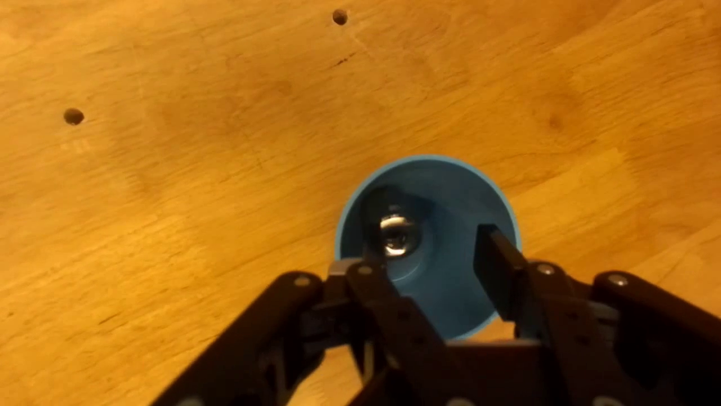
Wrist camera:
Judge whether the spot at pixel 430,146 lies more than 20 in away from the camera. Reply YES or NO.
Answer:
NO
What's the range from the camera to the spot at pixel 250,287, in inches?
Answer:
9.3 in
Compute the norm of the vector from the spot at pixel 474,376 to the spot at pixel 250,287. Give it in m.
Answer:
0.174 m
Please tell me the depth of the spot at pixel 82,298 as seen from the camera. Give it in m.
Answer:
0.222 m
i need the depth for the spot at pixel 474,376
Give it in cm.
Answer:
8.5 cm
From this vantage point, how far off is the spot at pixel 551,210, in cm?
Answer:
26.6 cm
